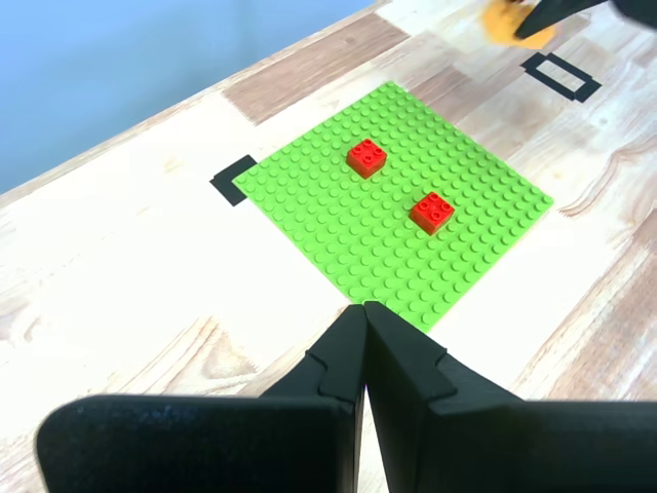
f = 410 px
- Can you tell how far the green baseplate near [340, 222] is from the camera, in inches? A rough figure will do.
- 16 inches
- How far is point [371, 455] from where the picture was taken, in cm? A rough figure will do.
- 32 centimetres
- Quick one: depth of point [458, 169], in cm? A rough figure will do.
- 46 centimetres
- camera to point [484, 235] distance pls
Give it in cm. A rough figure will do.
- 42 centimetres
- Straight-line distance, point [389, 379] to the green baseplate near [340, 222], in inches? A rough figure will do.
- 14 inches
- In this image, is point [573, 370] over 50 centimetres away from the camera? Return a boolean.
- false
